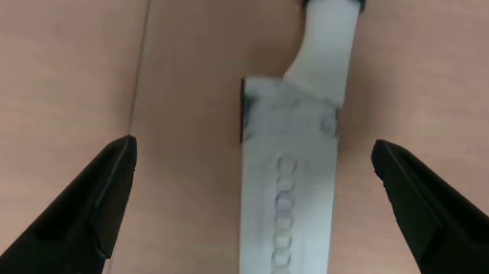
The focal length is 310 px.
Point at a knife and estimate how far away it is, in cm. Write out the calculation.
Location: (291, 103)
Edges: (242, 143), (337, 156)
Size in pixels = √((337 − 242)² + (156 − 143)²) = 96 px
Actual size ≈ 4.8 cm
Distance from the camera = focal length × actual size / size in pixels = 310 × 4.8 / 96 = 15.5 cm
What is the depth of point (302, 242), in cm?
15.5
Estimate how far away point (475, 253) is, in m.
0.073
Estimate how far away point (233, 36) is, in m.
0.165
